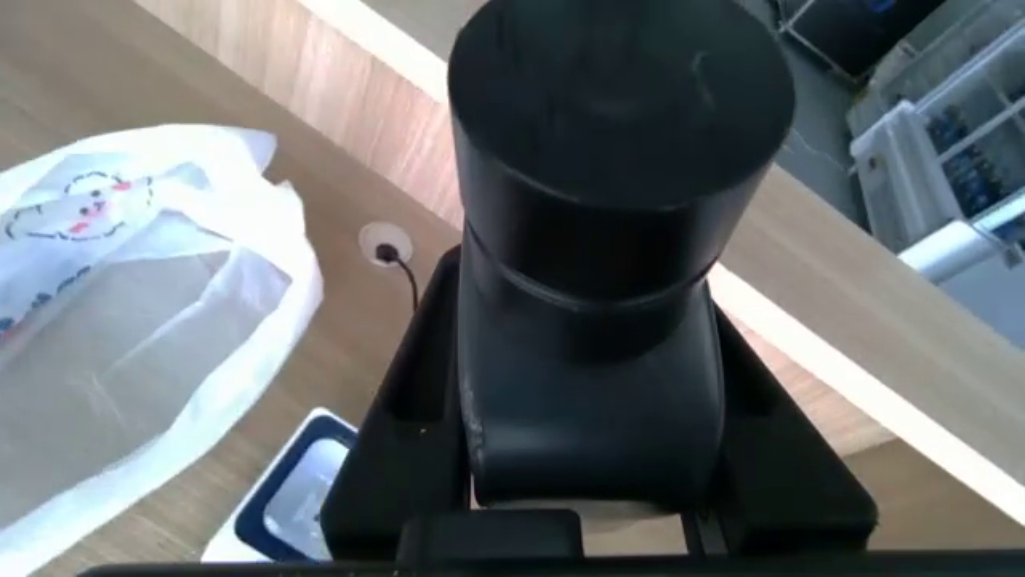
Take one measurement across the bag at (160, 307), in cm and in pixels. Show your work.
Actual size ≈ 21.2 cm
Opposite edges: (160, 127), (160, 484)
Size in the image = 484 − 127 = 357 px
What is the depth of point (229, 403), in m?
0.309
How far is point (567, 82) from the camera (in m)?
0.051
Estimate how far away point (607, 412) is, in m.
0.072
